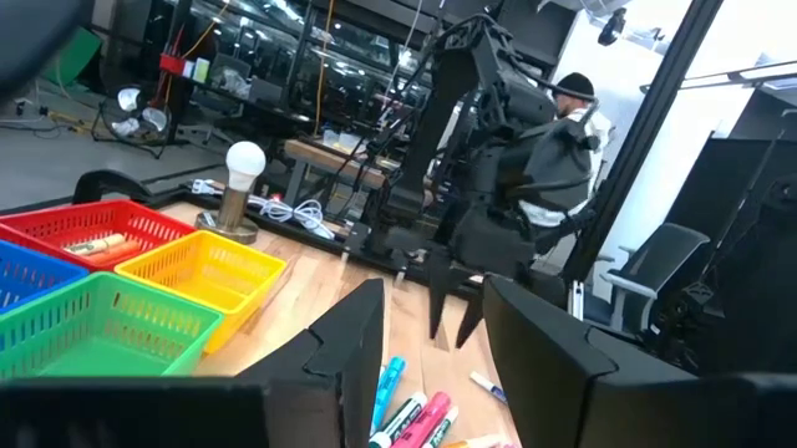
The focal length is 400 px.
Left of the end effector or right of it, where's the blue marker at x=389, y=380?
Left
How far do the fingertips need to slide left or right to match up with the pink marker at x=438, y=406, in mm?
Right: 26 mm
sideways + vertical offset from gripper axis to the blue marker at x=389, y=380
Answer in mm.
Left: 24 mm, down: 237 mm
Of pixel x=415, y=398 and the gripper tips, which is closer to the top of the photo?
The gripper tips
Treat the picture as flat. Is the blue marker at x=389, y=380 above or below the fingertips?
Below
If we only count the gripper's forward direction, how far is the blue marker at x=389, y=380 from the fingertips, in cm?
Approximately 24.4 cm
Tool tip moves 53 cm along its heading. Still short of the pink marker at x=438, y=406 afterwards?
No
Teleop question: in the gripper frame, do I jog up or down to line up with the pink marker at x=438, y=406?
Down
